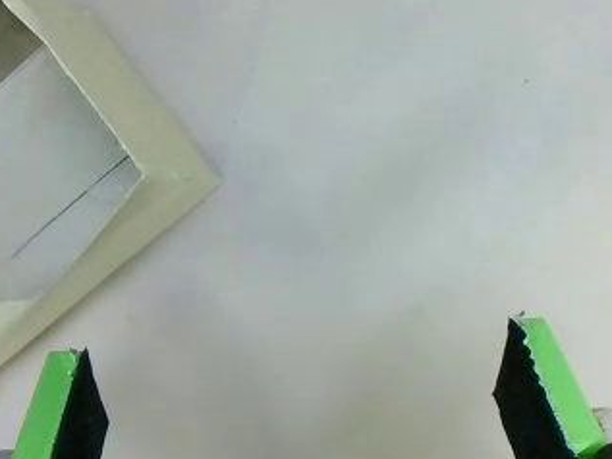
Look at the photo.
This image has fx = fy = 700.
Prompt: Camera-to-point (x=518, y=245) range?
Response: around 233 mm

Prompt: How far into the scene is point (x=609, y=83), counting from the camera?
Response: around 229 mm

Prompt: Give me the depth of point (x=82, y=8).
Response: around 243 mm

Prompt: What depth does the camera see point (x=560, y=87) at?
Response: around 231 mm

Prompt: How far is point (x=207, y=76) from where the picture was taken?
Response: around 240 mm

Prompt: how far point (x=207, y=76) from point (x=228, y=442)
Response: around 130 mm

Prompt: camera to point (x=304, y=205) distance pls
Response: around 238 mm

